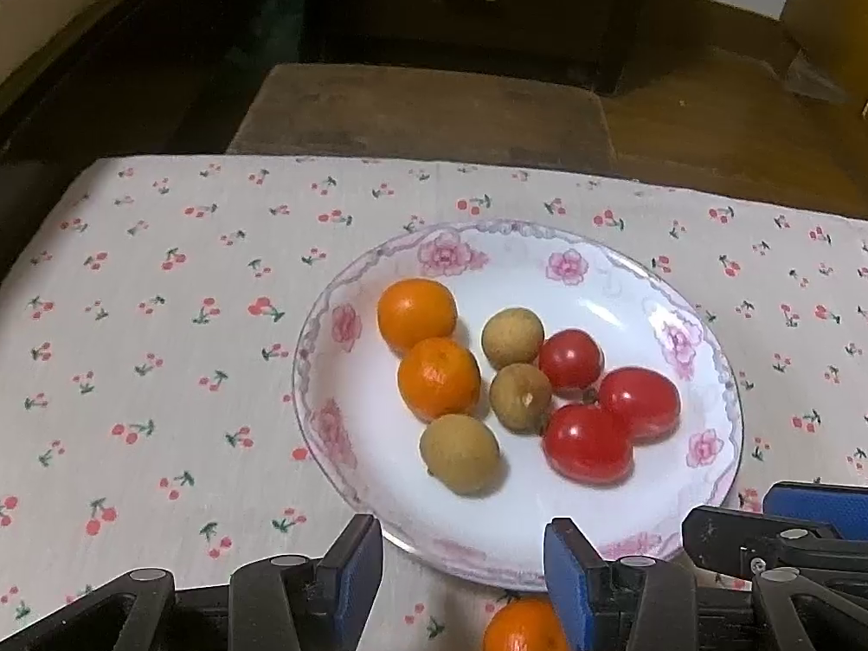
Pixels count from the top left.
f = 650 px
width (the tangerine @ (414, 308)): 3.4 cm
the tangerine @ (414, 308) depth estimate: 26.8 cm
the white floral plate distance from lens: 25.4 cm
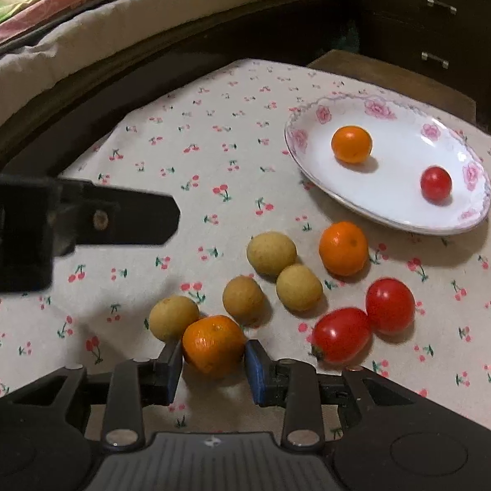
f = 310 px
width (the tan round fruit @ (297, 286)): 2.5 cm
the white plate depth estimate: 21.5 cm
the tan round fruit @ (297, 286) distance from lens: 17.1 cm
